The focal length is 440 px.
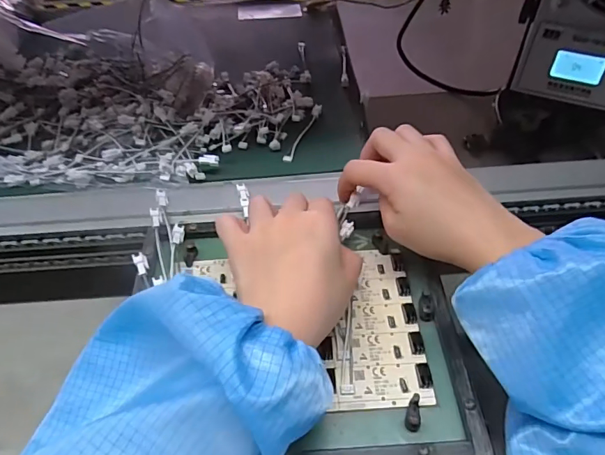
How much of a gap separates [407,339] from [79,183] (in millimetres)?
337

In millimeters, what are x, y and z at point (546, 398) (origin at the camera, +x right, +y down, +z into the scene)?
(133, 93, 242)

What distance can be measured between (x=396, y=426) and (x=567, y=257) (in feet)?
0.488

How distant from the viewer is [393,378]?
0.309 m

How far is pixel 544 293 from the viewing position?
9.49 inches

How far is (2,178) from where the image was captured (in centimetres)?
43.5

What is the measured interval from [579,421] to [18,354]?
0.492 m

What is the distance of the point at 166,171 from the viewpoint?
0.428 m

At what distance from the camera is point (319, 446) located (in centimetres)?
27.9

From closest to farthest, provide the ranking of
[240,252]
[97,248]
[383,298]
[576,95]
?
[240,252]
[383,298]
[97,248]
[576,95]

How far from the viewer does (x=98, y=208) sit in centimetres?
40.6

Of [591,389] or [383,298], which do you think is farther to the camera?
[383,298]

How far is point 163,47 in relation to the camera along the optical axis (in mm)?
538

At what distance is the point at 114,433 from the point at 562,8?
57.1 cm

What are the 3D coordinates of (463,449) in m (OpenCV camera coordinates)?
(0.098, 0.136, 0.271)

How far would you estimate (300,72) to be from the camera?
561mm

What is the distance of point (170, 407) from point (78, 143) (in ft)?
1.166

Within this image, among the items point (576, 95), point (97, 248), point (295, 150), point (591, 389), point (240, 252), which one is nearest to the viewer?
point (591, 389)

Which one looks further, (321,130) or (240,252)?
(321,130)

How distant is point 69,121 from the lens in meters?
0.497

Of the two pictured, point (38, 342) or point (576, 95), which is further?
point (576, 95)

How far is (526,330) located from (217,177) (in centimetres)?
30.5

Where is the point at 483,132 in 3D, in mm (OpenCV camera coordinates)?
(253, -132, 618)
